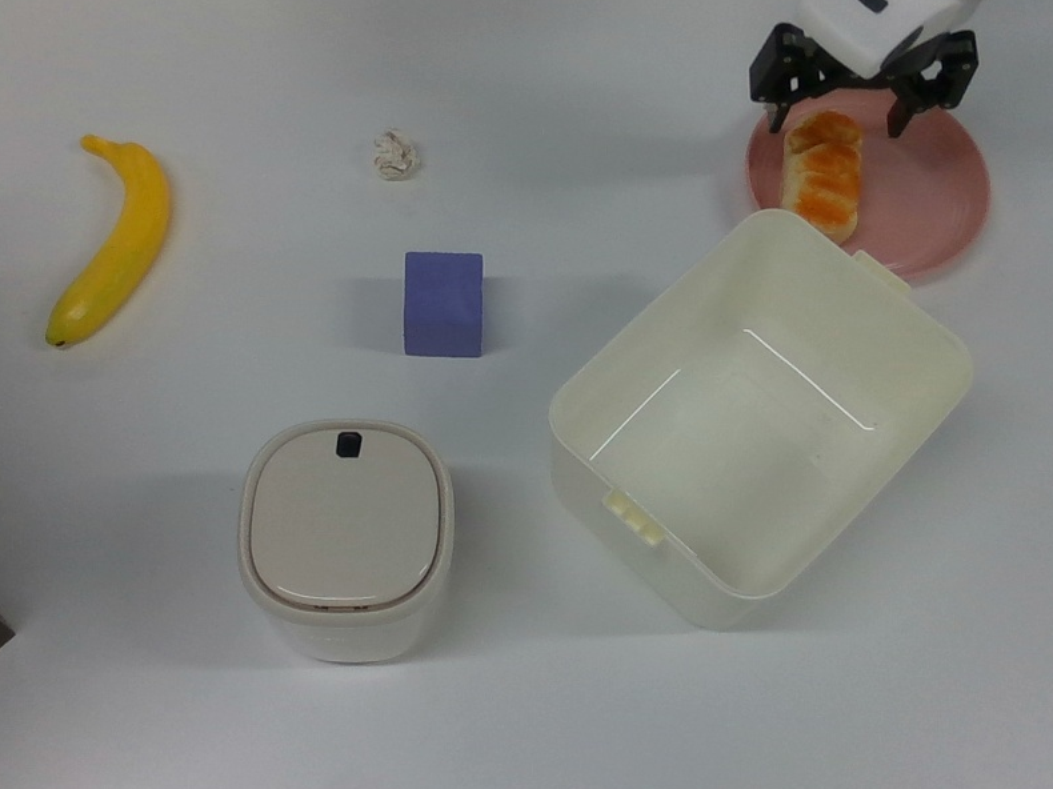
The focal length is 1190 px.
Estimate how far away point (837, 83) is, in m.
0.845
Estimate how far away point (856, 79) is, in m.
0.835
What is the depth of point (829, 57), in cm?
82.7
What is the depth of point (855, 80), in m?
0.838
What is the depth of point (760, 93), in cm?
86.7
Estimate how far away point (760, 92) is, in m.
0.867
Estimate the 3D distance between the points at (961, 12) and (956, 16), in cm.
0.4
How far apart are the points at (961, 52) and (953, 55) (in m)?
0.005
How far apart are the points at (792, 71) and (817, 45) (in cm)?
4.7
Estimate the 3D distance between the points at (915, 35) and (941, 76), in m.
0.166
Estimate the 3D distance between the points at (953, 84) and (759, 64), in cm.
13.8
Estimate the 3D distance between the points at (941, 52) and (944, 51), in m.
0.002
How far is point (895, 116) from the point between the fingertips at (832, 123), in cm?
4.6
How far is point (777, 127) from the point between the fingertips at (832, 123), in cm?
4.7
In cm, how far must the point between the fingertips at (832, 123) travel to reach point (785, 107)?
5.9
